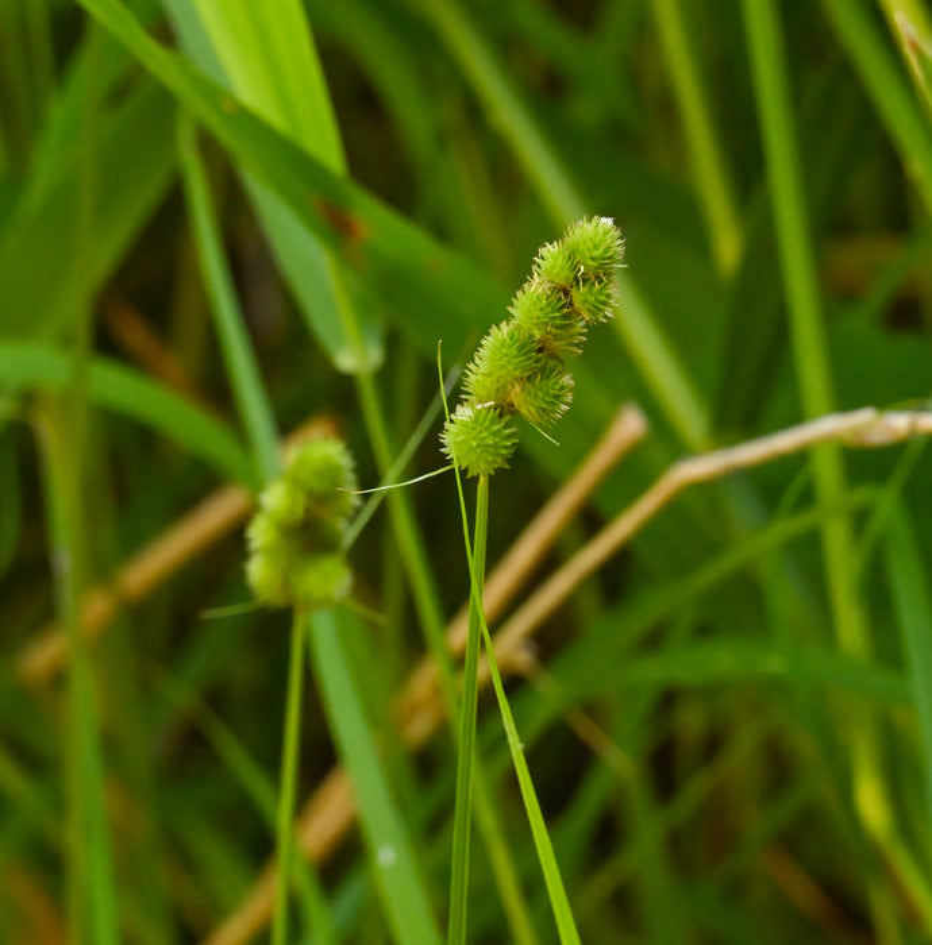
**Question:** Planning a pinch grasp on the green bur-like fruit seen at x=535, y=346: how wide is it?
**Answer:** ~0.9 centimeters

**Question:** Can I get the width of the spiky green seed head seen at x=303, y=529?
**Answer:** ~1.1 centimeters

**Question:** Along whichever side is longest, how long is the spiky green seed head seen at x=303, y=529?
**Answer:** ~2.2 centimeters

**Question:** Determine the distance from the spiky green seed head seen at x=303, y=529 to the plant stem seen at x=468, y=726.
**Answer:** ~5.0 centimeters

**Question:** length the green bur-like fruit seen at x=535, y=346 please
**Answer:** ~2.9 centimeters

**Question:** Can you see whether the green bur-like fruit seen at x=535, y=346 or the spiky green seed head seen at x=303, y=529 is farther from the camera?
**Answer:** the spiky green seed head

